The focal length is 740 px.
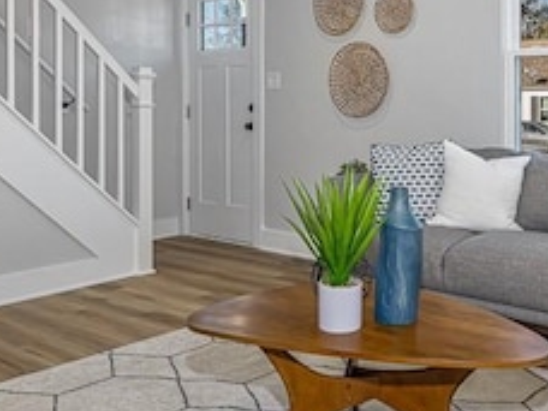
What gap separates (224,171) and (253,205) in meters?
0.42

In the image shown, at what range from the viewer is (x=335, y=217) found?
2044mm

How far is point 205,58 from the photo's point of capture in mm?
6026

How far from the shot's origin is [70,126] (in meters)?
5.47

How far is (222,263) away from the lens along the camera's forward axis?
5.19 meters

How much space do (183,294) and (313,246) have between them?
2373mm

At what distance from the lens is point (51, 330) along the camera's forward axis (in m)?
3.75

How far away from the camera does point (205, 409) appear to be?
2.70 metres

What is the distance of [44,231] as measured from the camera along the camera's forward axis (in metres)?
4.42

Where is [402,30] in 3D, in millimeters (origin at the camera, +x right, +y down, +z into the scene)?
(815, -1102, 4517)

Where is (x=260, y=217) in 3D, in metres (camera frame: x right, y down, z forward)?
(-0.07, 0.08, 5.66)

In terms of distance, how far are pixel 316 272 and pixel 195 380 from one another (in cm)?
96

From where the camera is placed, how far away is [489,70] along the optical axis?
411 cm

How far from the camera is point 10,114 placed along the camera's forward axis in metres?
4.16

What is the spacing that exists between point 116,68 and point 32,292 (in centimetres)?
138

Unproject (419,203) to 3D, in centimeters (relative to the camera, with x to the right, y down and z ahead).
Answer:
(76, -1, 372)

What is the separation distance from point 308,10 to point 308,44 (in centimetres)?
23
